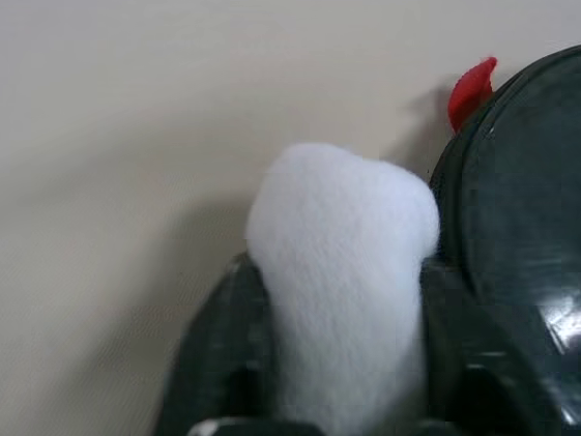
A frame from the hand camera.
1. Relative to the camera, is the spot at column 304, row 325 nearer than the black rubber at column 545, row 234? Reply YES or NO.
YES
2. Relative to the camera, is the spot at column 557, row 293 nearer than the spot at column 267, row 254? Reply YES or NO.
NO
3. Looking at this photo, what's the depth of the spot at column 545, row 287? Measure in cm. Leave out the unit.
10.9
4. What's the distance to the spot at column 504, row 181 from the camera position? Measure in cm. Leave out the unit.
11.5
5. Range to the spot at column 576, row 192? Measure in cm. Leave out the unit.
12.0
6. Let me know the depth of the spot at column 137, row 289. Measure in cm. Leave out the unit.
10.5
